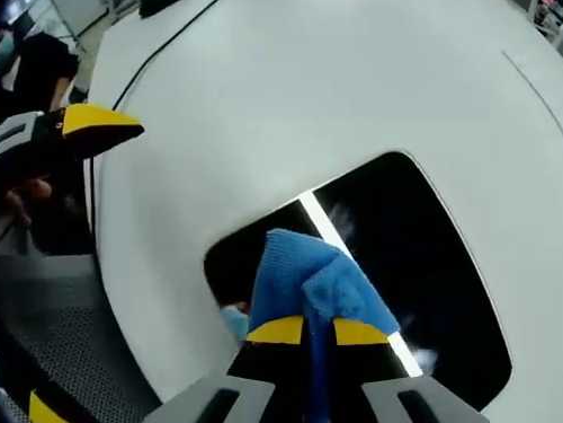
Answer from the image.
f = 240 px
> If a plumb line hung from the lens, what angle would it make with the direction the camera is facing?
15°
